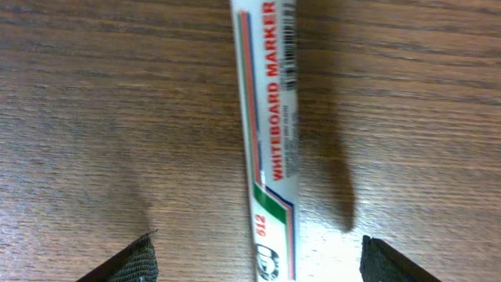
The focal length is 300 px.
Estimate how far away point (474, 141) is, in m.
0.100
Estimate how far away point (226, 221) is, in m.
0.103
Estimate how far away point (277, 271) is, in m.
0.092
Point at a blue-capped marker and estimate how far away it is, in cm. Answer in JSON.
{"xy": [262, 0], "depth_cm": 6.8}
